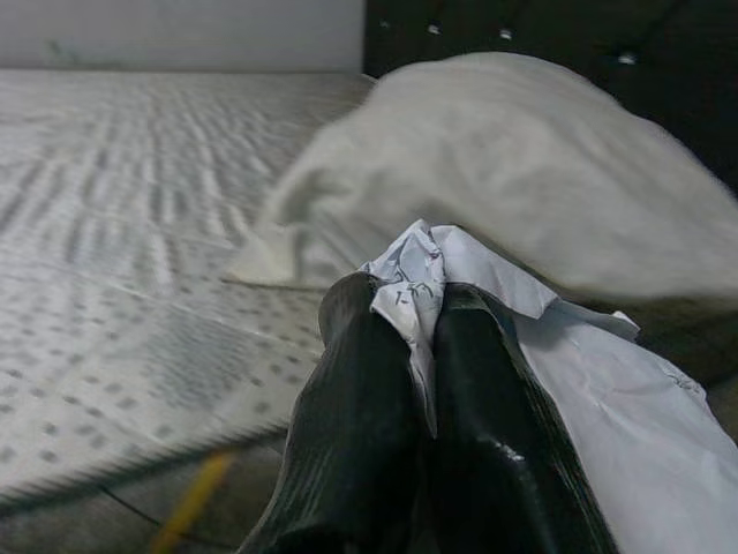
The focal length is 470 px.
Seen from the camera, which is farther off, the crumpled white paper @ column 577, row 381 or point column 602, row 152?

point column 602, row 152

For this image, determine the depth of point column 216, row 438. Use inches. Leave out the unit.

10.3

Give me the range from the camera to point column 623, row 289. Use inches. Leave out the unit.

11.5

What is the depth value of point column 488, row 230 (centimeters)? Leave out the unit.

32.2

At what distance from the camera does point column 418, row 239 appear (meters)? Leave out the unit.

0.097

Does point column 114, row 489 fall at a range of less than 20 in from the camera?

Yes.

